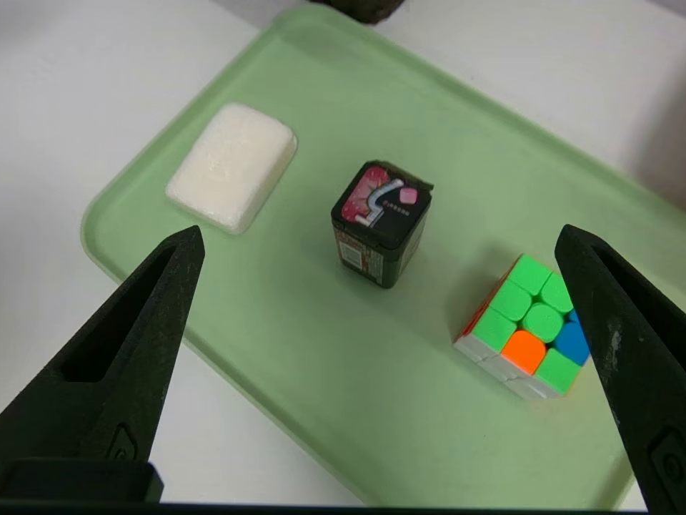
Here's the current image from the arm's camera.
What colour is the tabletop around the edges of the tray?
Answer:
The tabletop is white.
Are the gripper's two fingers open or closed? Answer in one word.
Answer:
Open
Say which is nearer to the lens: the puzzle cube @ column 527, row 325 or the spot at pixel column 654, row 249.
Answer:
The puzzle cube @ column 527, row 325
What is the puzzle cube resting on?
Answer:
The puzzle cube is resting on a tray.
